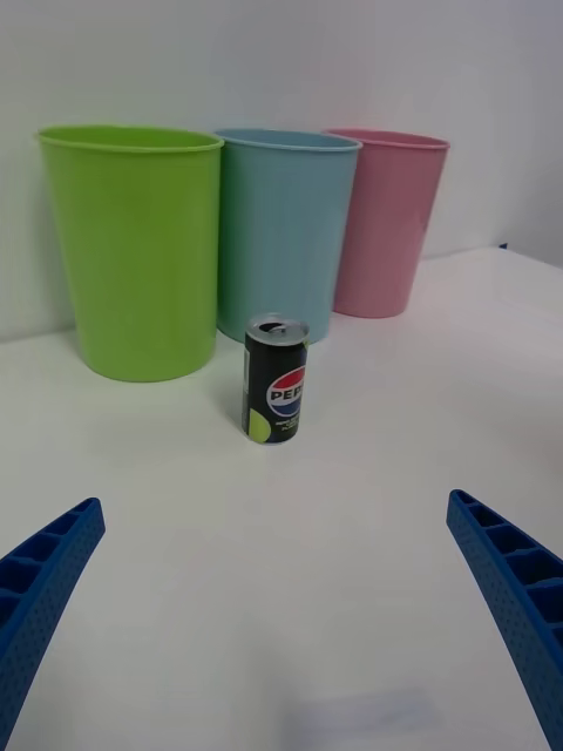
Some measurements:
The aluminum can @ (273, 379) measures 0.049 m across.
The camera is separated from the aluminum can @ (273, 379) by 0.370 m.
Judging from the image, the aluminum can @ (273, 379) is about 0.108 m long.
